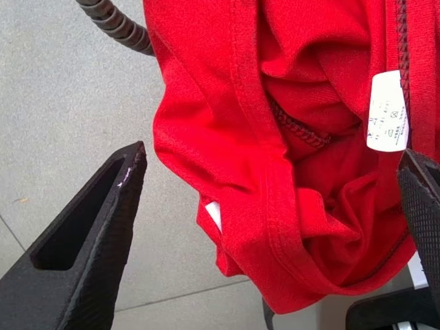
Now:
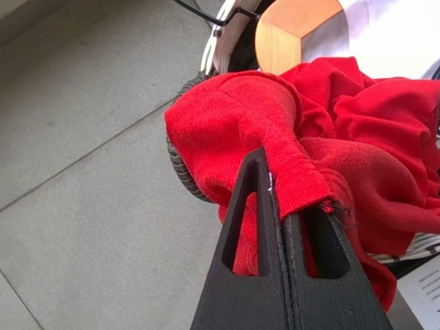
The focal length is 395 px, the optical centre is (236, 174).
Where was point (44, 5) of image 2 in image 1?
out of view
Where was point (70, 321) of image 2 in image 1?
[2, 171]
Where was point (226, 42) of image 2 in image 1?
out of view
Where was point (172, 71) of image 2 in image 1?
out of view
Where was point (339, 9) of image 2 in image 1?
out of view
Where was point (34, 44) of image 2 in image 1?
out of view
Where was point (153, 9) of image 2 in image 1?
out of view
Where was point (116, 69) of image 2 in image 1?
out of view
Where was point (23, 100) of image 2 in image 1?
out of view
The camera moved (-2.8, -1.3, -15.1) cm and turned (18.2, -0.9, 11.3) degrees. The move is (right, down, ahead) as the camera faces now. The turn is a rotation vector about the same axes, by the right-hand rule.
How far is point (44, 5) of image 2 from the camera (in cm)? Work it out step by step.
Same point in image 1: out of view, so can't triangulate
Depth ≈ 64.2 cm
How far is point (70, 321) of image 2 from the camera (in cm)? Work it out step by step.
Same point in image 1: (2, 171)
Lens distortion: small
Without the rotation = (2, 171) rotated by (-18.2, 0.9, -11.3) degrees = (11, 349)
Disparity in x = 11 - 70 = -59 px
Pixels from centre = 11 - 236 = -225 px
Depth = (focal length · move right - pixels from centre · move ahead) / disparity = (395 · (-2.8) - (-225) · (-15.1)) / (-59) = (-1106 - 3397.5) / (-59) = -4503.5 / (-59) = 76.3 cm
